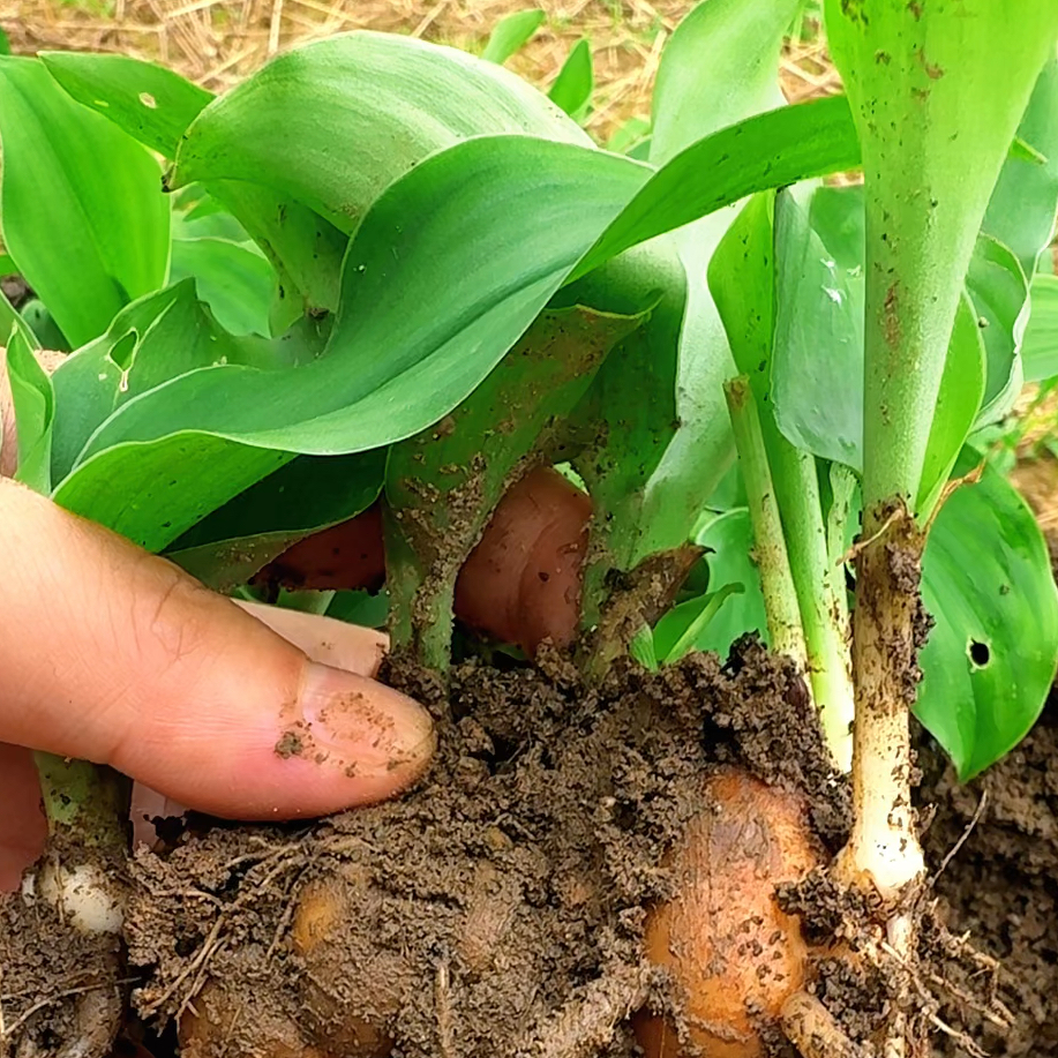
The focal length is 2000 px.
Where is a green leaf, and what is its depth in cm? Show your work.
Pixel: (417, 309)
Endpoints: (77, 509), (823, 103)
Span in pixels = sqrt((823 - 77)^2 + (509 - 103)^2) = 849 px
Actual span ≈ 8.3 cm
Distance from the camera = focal length * actual span / span in pixels = 2000 * 8.3 / 849 = 19.6 cm
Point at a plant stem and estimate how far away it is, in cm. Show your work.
Pixel: (885, 705)
Endpoints: (880, 897), (890, 502)
Span in pixels = sqrt((890 - 880)^2 + (897 - 502)^2) = 395 px
Actual span ≈ 4.1 cm
Distance from the camera = focal length * actual span / span in pixels = 2000 * 4.1 / 395 = 20.8 cm
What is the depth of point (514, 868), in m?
0.211
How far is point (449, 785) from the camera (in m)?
0.215
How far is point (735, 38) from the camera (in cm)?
22.1
